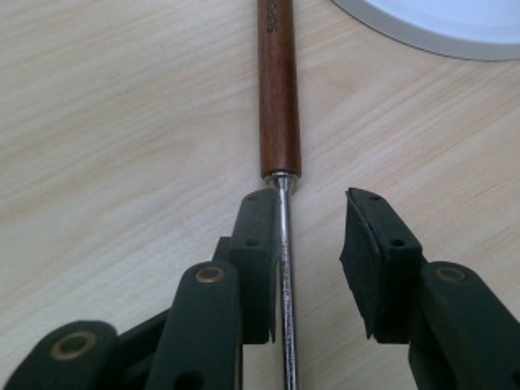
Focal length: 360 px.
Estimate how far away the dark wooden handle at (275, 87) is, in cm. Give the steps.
True size ≈ 1.6 cm
Edge pixels: (260, 88), (296, 87)
Size in the image = √((296 - 260)² + (88 - 87)²) = 36 px
Depth = focal length · true size / size in the image = 360 · 1.6 / 36 = 16.0 cm
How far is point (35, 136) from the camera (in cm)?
15.6
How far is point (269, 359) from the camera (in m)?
0.137
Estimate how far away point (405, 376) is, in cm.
13.9
